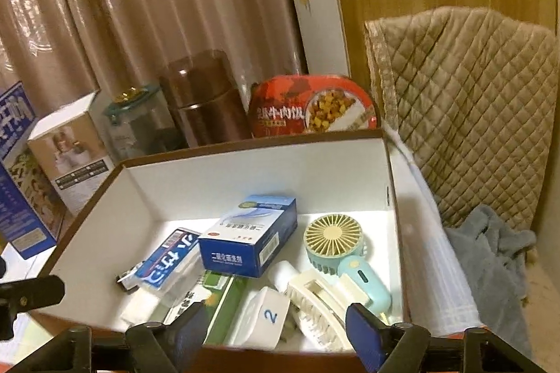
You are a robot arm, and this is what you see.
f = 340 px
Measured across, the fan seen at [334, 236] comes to 6.6 centimetres.
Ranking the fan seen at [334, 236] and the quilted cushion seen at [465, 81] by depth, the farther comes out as the quilted cushion.
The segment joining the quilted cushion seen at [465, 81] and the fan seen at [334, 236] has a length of 39.7 centimetres.
